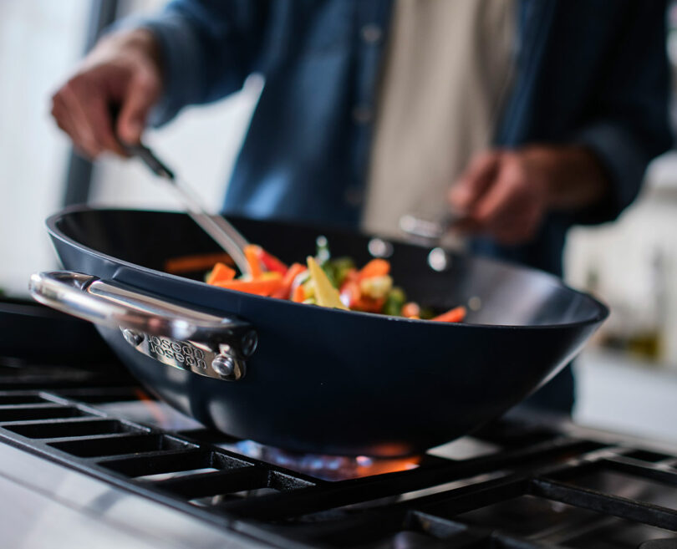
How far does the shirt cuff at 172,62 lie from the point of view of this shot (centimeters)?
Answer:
The depth is 103.1cm.
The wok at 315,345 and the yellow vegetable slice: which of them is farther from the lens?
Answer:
I'd go with the yellow vegetable slice.
